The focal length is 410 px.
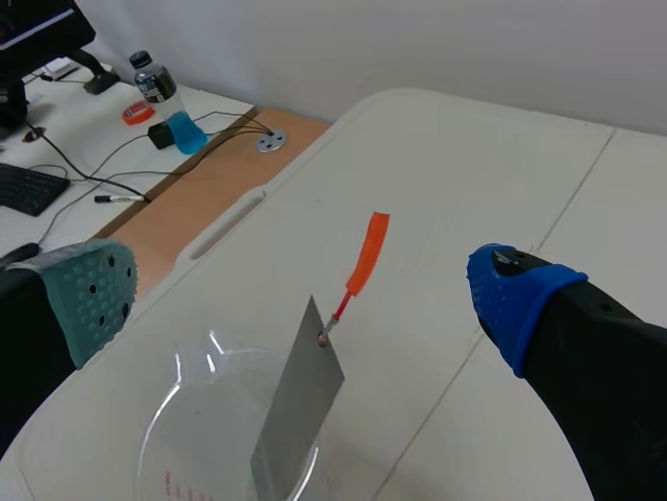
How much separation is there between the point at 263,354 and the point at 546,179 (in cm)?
28.2

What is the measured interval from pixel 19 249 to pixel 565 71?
100.8cm

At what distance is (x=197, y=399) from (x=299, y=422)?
15.1 cm

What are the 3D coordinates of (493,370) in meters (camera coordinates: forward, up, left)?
(0.268, -0.081, -0.102)

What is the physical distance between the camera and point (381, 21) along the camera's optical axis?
2.003 ft

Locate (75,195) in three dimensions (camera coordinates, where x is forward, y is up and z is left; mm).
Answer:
(924, 120, 605)

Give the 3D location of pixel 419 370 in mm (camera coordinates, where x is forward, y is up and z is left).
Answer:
(280, -84, -55)

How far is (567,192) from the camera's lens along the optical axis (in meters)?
0.340

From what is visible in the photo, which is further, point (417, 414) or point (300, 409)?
point (417, 414)

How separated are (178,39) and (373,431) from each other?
106.5cm

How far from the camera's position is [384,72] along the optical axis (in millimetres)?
683

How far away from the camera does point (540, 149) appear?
0.376 metres

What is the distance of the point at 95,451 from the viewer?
0.297 metres

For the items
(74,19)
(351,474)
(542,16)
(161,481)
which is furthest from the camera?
(74,19)

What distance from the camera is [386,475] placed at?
24.3 centimetres

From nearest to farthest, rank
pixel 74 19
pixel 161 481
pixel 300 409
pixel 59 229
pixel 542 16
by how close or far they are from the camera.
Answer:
pixel 300 409 < pixel 161 481 < pixel 542 16 < pixel 59 229 < pixel 74 19

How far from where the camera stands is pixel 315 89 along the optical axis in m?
0.824

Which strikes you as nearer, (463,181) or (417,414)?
(417,414)

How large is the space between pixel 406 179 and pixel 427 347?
17.4 centimetres

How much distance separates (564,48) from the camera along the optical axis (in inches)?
18.88

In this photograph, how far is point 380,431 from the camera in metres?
0.260

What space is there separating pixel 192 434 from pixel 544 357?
0.902 ft

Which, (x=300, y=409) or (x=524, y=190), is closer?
(x=300, y=409)
